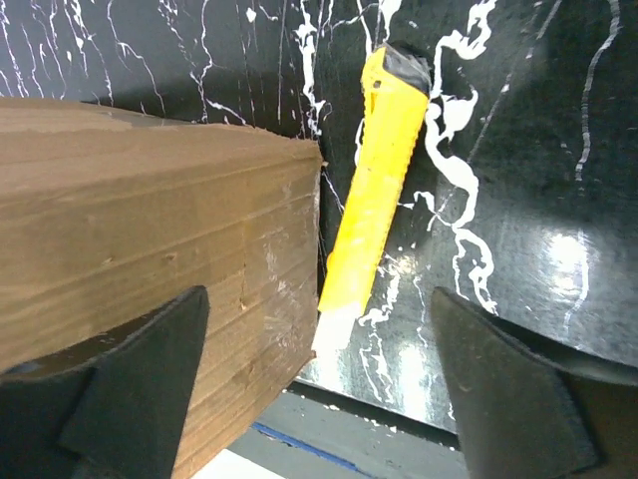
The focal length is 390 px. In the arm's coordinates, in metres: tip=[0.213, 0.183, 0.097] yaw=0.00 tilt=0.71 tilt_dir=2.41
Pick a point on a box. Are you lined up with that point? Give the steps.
Box: at (130, 209)
Where the gripper would land, going straight down: (374, 248)
Offset right in the picture ~ -0.046 m
Offset up in the picture ~ 0.038 m
Picture right, in the arm's axes = (cos(yaw), sin(yaw)) = (cos(0.00), sin(0.00)) = (1.000, 0.000)
Picture up, in the arm's axes = (-sin(yaw), cos(yaw)) = (0.000, 1.000)
Move = offset right * picture right + offset up * picture up = -0.046 * (1.000, 0.000) + 0.038 * (0.000, 1.000) = (-0.046, 0.038) m
New position = tip + move = (0.213, 0.183) + (-0.046, 0.038) = (0.167, 0.221) m
Length of the move = sqrt((-0.046)**2 + 0.038**2) = 0.060 m
Lined up (within 0.02 m)? 0.060 >= 0.02, so no
